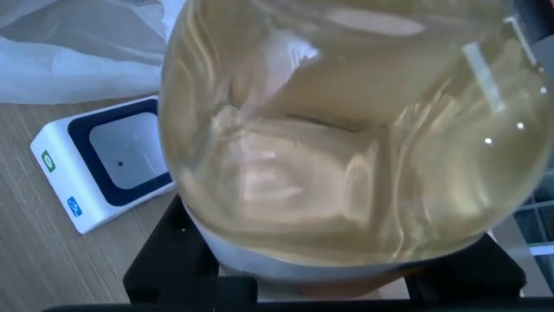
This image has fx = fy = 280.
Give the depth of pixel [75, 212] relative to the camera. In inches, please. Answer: I'd say 10 inches.
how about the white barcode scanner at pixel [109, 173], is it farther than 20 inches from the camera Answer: no
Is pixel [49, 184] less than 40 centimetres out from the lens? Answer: yes
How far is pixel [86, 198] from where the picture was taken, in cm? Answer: The camera is 24 centimetres from pixel [86, 198].
